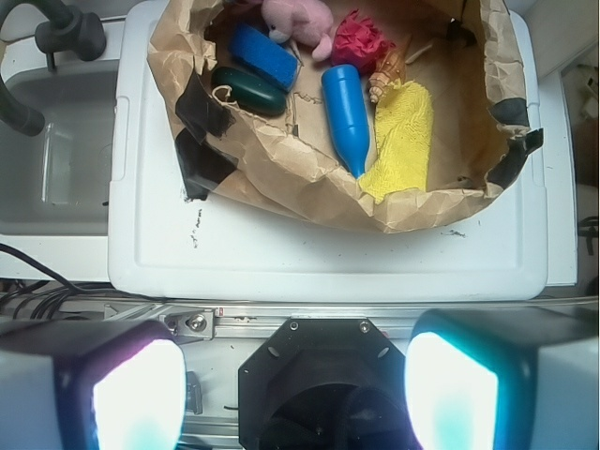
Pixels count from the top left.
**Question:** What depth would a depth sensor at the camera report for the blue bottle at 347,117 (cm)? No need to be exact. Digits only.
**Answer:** 25

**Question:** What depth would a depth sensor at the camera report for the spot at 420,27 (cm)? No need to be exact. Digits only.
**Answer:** 25

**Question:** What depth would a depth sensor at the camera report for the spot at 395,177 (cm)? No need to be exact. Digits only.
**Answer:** 25

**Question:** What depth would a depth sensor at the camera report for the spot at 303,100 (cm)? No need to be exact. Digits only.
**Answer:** 27

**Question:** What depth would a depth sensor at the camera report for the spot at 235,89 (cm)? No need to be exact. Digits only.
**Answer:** 26

